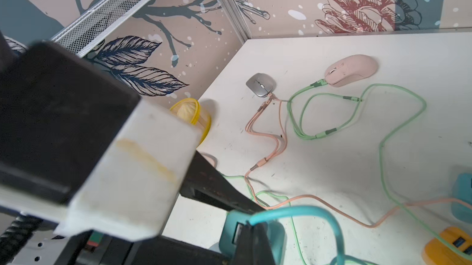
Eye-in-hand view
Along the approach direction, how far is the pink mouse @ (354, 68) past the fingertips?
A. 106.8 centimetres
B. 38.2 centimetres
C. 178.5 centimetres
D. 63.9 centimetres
B
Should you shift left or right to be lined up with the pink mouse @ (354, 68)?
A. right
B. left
A
